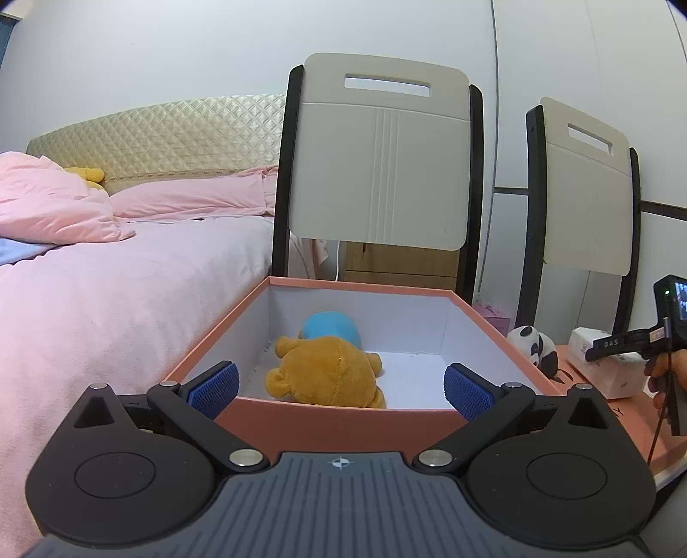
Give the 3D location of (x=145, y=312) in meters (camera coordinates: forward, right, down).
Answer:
(0.235, -0.164, 0.020)

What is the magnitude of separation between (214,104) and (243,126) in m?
0.180

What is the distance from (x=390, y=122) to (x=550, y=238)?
13.96 inches

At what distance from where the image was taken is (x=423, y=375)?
46.3 cm

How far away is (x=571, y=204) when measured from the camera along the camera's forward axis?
48.6 centimetres

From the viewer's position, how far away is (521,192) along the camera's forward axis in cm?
110.3

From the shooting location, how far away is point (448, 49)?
1.147 meters

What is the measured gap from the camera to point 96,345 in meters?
0.166

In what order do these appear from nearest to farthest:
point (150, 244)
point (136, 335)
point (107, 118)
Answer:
point (136, 335) → point (150, 244) → point (107, 118)

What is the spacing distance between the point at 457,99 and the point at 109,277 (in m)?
0.578

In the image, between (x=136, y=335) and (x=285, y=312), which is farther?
(x=285, y=312)

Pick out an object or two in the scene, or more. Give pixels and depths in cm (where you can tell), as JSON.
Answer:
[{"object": "pack", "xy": [601, 363]}, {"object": "blue plush", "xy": [330, 328]}, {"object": "orange box", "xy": [343, 417], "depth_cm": 19.0}, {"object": "brown plush bear", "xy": [326, 371], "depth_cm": 33.2}, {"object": "panda", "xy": [533, 345], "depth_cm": 37.6}]

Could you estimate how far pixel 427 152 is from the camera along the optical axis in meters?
0.485

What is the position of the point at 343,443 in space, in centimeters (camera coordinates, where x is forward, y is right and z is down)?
(19.5, 0.2, 10.2)

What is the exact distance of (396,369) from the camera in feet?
1.564

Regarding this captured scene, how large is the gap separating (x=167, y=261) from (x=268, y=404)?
236 mm

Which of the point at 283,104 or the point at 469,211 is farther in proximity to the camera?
the point at 283,104

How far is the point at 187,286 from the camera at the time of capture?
0.987ft
